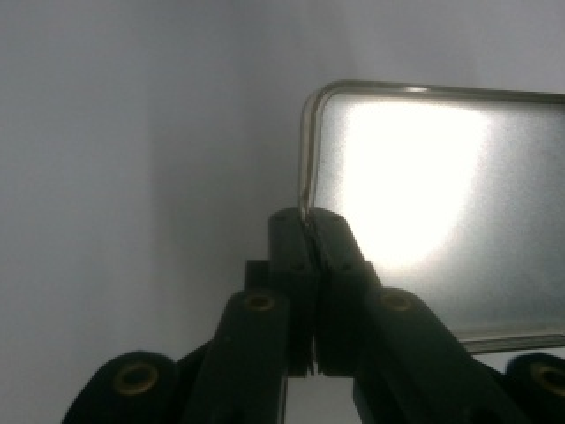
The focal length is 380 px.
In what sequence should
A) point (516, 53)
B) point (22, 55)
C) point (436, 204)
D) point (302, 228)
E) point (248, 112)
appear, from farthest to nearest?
point (516, 53)
point (248, 112)
point (22, 55)
point (436, 204)
point (302, 228)

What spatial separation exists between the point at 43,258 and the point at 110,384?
3.92 inches

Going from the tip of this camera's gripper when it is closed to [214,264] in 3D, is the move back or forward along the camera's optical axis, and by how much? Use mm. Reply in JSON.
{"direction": "forward", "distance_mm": 48}

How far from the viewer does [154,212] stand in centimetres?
15.4

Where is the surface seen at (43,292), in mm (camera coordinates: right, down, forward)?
(-84, 28, 130)

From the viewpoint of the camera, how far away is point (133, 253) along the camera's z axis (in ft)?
0.481

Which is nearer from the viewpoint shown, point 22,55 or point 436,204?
point 436,204

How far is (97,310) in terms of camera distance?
0.136 meters

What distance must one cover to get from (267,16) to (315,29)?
31 millimetres

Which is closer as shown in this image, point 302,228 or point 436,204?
point 302,228

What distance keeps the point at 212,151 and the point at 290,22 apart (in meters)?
0.096

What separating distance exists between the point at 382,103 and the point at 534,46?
31.6 centimetres

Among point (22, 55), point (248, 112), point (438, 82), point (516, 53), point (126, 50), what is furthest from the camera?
point (516, 53)

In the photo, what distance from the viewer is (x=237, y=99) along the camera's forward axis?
7.34 inches

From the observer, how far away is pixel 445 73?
0.886 feet

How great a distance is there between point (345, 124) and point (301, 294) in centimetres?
5.7

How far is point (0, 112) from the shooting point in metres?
0.138

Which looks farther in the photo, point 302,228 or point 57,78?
point 57,78

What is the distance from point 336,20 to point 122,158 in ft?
0.516

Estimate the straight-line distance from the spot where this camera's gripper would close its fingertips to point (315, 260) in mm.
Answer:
25

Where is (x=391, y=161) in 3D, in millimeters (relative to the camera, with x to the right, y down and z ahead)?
(33, -15, 118)

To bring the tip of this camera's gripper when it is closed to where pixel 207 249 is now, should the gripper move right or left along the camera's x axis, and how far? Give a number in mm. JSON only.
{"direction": "left", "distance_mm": 36}

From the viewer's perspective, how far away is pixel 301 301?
7.9 cm

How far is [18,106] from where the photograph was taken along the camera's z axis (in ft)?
0.464

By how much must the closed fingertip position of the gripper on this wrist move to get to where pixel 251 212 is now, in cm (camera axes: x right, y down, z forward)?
(-1.9, -0.8, 6.2)

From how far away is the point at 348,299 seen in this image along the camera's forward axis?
3.06 inches

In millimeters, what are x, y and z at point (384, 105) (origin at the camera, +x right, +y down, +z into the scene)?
(30, -31, 113)
